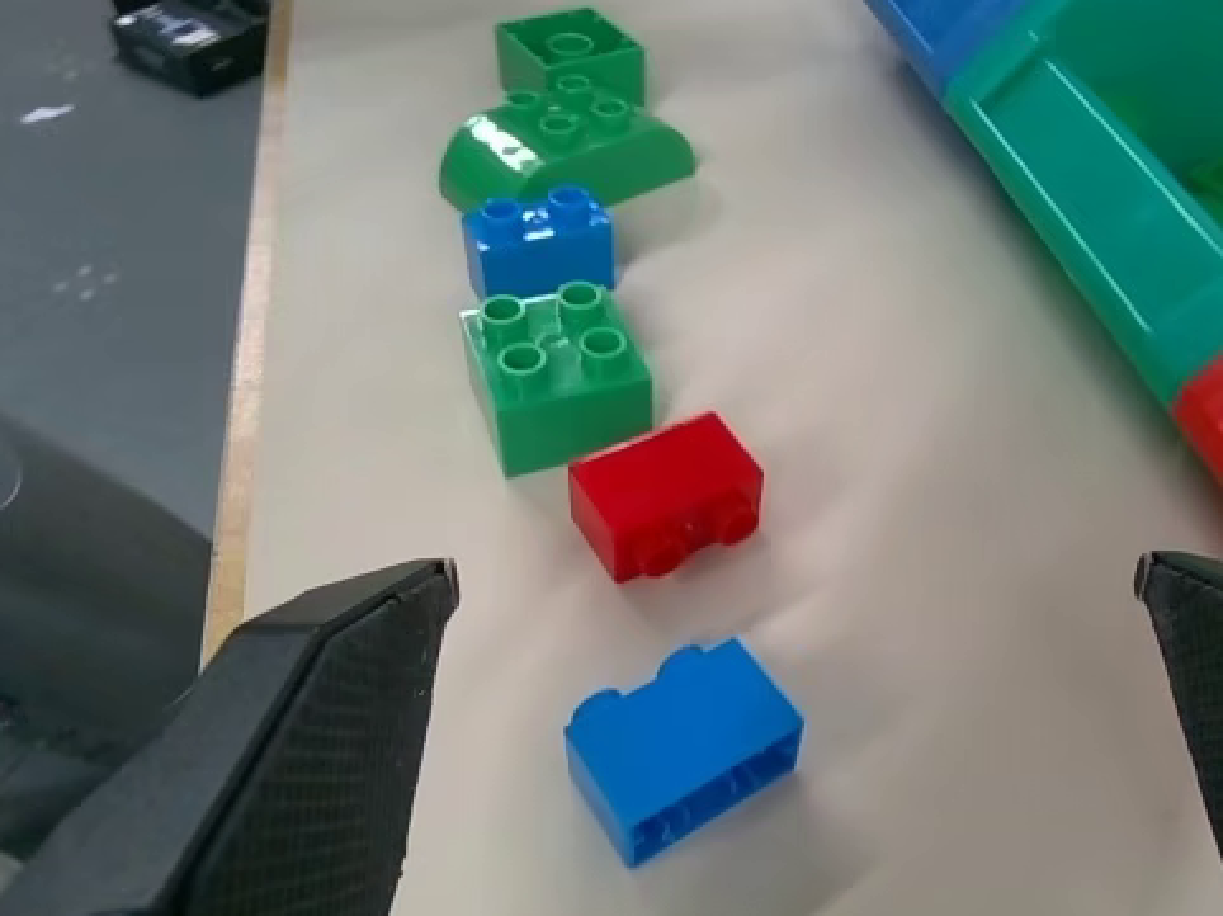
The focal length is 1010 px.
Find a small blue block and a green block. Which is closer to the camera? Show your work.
Small blue block: pixel (531, 249), depth ≈ 22.5 cm
Green block: pixel (554, 364), depth ≈ 20.2 cm
Depths: 20.2 < 22.5
Closer to the camera: green block
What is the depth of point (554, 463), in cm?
21.1
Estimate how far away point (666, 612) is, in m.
0.195
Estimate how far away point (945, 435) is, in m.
0.229
